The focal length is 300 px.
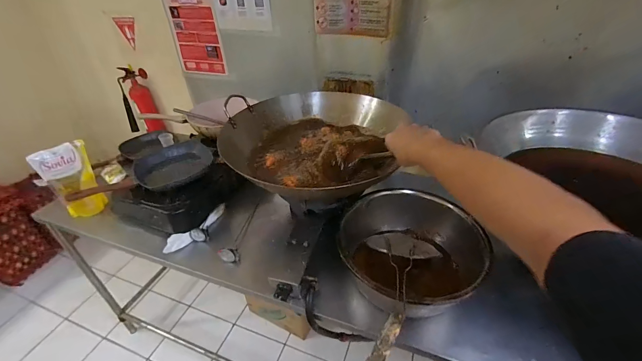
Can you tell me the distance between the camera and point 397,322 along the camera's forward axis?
555 millimetres

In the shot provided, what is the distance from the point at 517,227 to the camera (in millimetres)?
314

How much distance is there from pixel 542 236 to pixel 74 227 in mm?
1302

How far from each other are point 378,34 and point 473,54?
43.5cm

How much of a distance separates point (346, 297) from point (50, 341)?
1.552 metres

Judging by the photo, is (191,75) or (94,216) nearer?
(94,216)

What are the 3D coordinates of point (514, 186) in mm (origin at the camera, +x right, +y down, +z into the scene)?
(212, 7, 332)

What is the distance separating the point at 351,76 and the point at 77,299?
2030 millimetres

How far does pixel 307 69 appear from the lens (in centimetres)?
132.1

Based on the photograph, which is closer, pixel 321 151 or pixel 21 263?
pixel 321 151

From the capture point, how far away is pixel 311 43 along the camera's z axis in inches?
49.07

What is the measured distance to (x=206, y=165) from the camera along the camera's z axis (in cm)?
101.2

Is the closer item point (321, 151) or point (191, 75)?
point (321, 151)

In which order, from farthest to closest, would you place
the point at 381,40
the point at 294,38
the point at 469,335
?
the point at 294,38 > the point at 381,40 > the point at 469,335

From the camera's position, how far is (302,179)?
2.657 feet

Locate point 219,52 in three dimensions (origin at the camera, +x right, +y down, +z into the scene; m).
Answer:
(-0.479, -0.604, 1.431)

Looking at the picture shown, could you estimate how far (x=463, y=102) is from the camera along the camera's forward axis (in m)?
1.354

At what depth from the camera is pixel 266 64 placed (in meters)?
1.401

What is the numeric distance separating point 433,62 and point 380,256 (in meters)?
0.977

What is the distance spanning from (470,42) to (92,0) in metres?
1.845

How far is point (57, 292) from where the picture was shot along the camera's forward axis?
1.749 metres

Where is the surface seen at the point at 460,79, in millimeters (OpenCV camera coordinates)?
(599, -435, 1300)

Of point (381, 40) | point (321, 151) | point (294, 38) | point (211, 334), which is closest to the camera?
point (321, 151)
